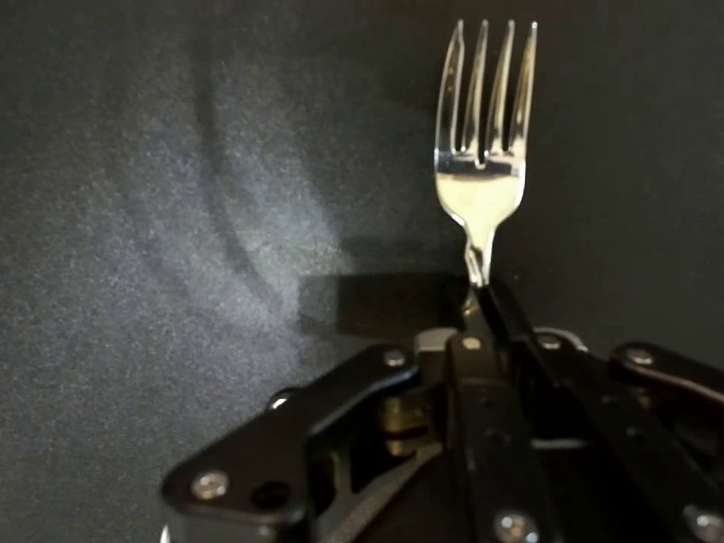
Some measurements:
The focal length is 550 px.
> The metal fork located at column 479, row 197 from the spot at pixel column 151, row 317, distance? (in cm) Roughly is fine.
11
> Please determine how far apart the spot at pixel column 172, row 109 and the spot at pixel column 204, row 344 are. (in cm) Roughly is fine.
7
> For this image, determine the depth of the metal fork located at column 479, row 197. (in cm) Roughly is fine.
16
> Estimate the distance between the camera and the spot at pixel column 465, row 77. (in cm) Roughly is fine.
16
> what depth is the spot at pixel column 211, row 311 at
(in cm) Roughly is fine.
18
